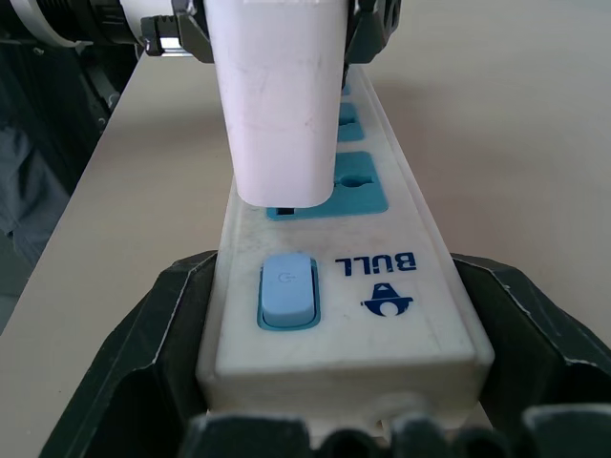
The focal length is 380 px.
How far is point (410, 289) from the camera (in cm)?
7.8
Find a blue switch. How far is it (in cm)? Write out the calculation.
Position in the image: (287, 301)
Endpoints: (260, 291), (315, 291)
Size in the image = 315 - 260 = 55 px
Real size: about 1.1 cm
Depth = focal length * real size / size in the image = 380 * 1.1 / 55 = 7.6 cm
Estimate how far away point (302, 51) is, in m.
0.07
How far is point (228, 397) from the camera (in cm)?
7.0
